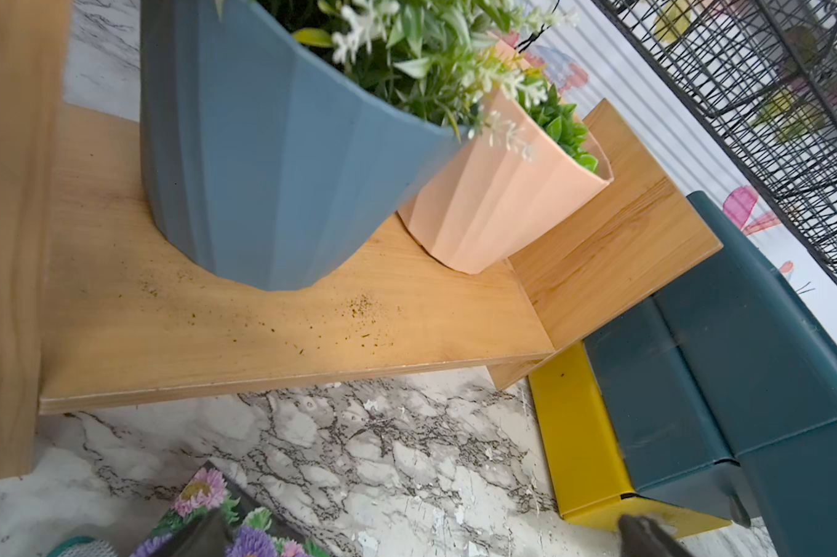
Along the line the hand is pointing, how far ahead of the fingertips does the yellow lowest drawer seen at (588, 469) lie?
about 19.3 cm

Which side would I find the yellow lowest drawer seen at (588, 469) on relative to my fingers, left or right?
right

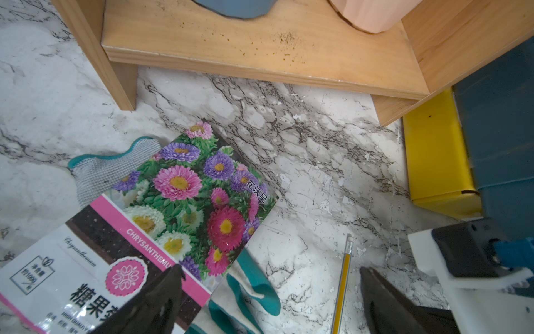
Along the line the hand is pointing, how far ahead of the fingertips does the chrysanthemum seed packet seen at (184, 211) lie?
about 6.4 cm

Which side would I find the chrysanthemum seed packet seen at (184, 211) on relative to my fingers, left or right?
left

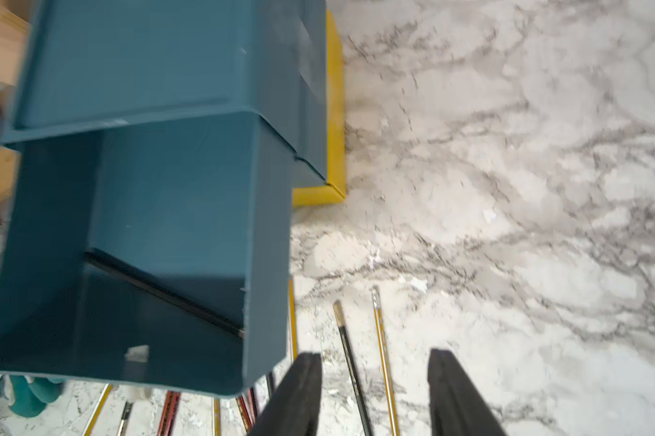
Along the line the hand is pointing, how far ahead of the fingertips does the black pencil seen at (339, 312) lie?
about 20.5 cm

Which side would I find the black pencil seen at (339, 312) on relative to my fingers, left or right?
left

